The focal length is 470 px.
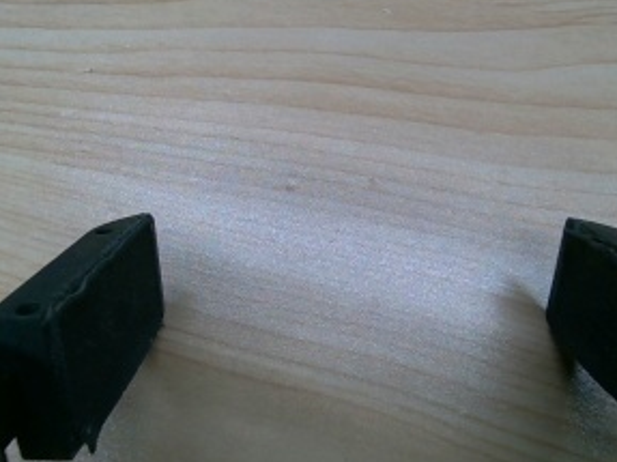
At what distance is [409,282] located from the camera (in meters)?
0.103

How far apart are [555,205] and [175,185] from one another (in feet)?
0.303

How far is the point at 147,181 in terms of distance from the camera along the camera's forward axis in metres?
0.115

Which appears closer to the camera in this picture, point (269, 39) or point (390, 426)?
point (390, 426)

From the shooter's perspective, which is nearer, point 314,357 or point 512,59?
point 314,357

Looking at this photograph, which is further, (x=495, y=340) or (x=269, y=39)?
(x=269, y=39)

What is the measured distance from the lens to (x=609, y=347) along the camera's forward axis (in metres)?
0.074

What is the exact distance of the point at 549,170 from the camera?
115 mm

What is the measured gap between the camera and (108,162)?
0.386ft

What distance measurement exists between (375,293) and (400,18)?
0.287 feet

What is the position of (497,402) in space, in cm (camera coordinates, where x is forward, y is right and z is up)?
(9.2, 3.7, -3.4)

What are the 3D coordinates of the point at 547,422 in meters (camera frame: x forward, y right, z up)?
(0.090, 0.046, -0.037)

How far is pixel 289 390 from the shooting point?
0.306 ft

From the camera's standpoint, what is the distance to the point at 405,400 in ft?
0.303

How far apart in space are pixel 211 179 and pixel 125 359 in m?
0.052

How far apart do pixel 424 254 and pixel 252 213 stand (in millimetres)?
41

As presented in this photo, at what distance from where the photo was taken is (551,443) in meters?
0.088

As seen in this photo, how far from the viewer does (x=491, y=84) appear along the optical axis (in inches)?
5.04

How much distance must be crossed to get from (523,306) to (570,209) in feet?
0.094

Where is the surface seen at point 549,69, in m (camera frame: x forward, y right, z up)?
(0.130, 0.068, 0.046)

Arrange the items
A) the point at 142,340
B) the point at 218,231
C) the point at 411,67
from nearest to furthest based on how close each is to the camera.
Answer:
the point at 142,340 → the point at 218,231 → the point at 411,67

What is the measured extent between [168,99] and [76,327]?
80 millimetres

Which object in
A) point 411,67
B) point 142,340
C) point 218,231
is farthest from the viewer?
point 411,67
